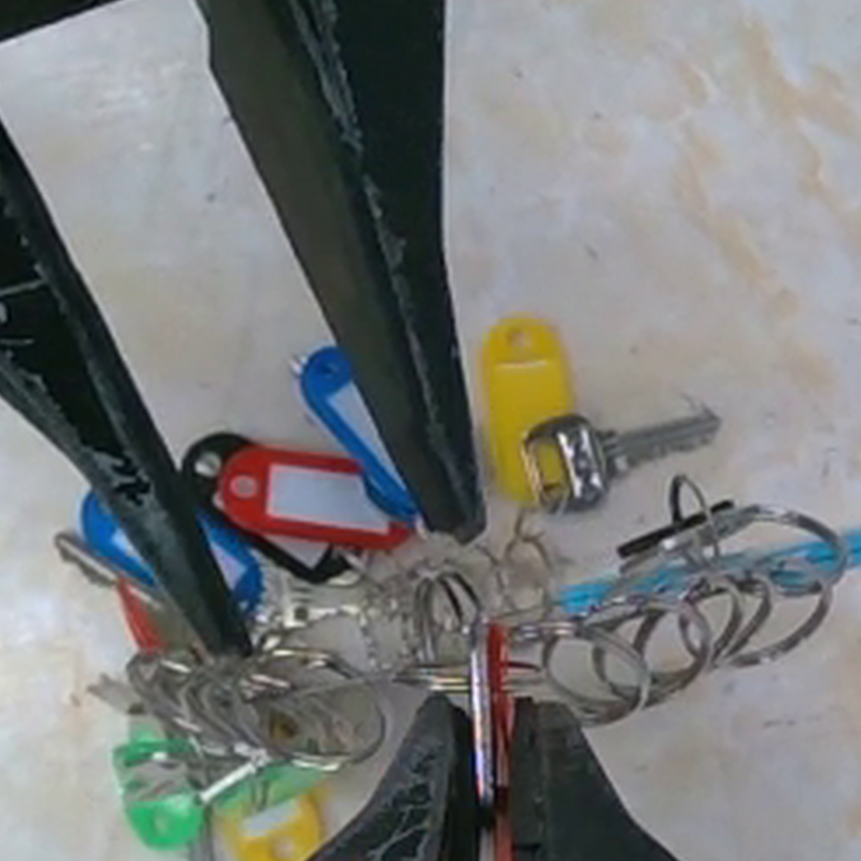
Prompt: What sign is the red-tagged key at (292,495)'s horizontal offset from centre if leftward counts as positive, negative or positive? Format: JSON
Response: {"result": "positive"}

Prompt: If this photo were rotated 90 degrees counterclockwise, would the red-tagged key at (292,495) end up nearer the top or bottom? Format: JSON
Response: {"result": "bottom"}

